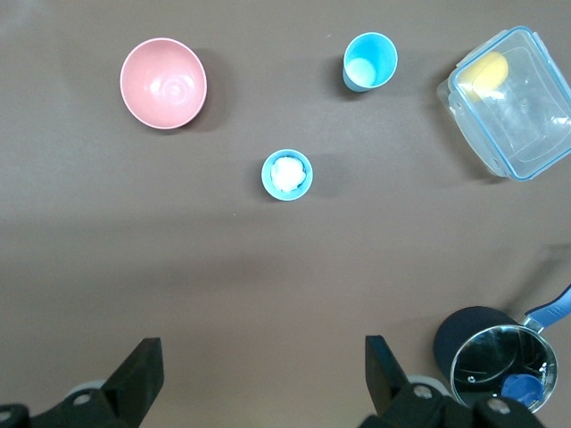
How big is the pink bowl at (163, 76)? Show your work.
True size ≈ 13.5 cm
Edge pixels: (163, 38), (163, 128)
Size in pixels = 128 - 38 = 90 px
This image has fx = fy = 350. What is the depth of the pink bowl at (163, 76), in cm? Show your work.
Distance from the camera = focal length × true size / size in pixels = 350 × 13.5 / 90 = 52.5 cm
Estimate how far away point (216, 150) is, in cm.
59.3
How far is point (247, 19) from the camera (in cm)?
55.9
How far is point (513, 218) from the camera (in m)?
0.599
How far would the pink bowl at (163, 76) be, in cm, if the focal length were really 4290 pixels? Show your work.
Distance from the camera = focal length × true size / size in pixels = 4290 × 13.5 / 90 = 643.5 cm
